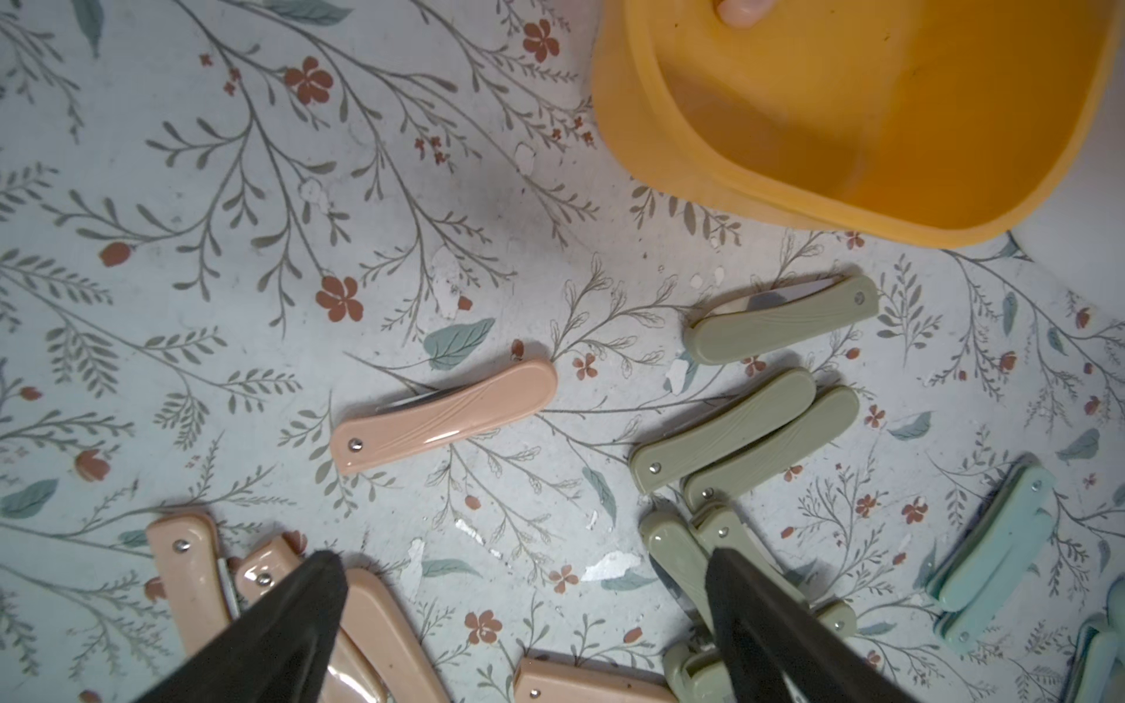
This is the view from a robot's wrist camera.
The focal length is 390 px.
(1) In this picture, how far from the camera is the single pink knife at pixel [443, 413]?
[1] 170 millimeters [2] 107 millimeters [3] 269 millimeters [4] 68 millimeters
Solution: 1
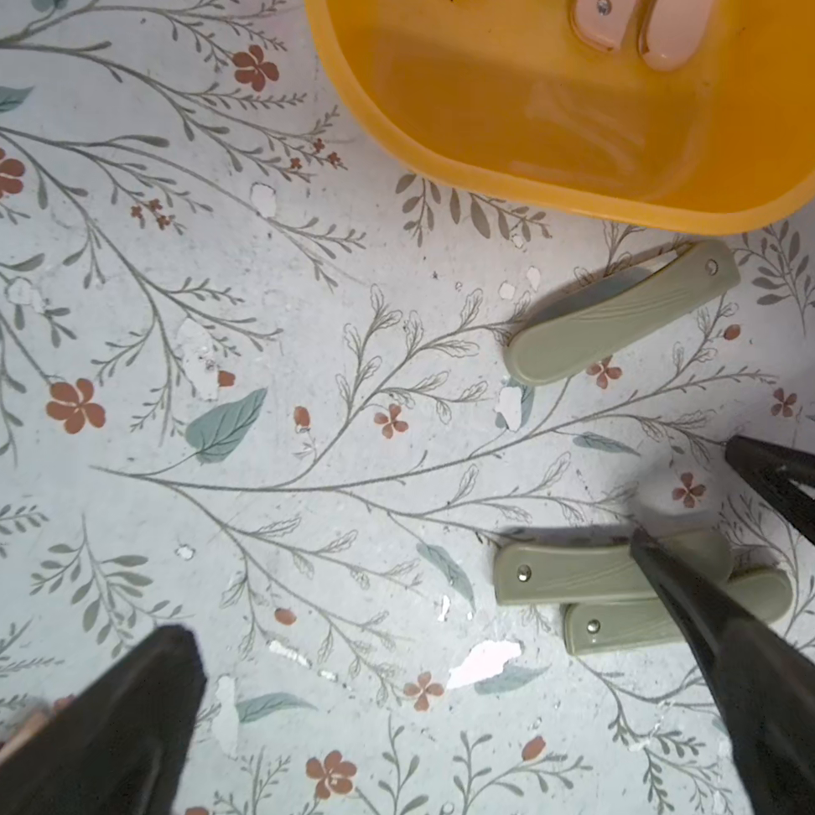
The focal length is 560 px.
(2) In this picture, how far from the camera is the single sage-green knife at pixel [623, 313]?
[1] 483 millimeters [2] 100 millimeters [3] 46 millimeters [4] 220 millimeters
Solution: 4
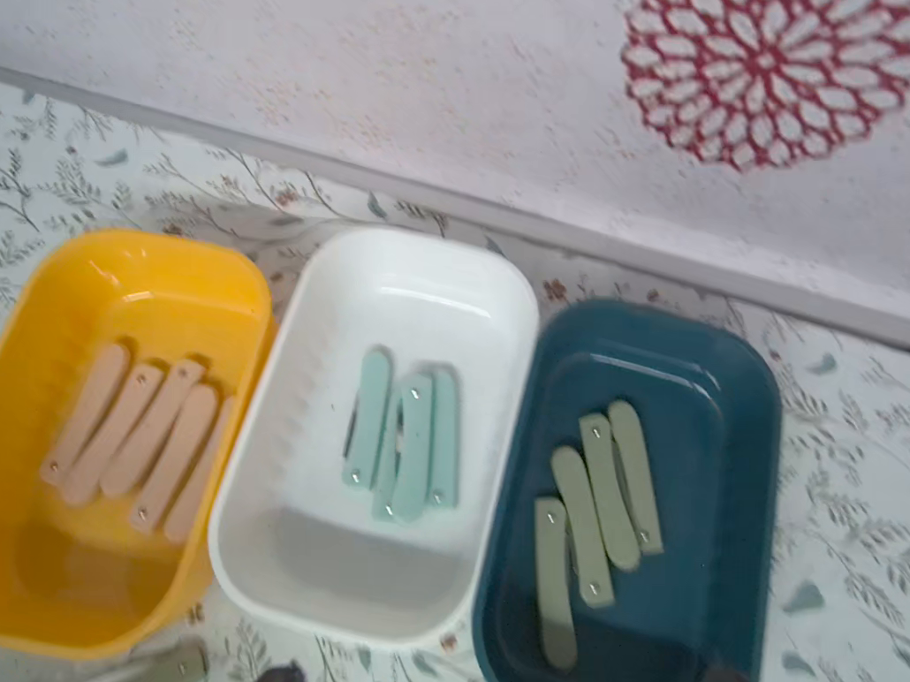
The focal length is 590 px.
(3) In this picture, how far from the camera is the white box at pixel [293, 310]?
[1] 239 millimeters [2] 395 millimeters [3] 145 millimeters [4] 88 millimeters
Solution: 2
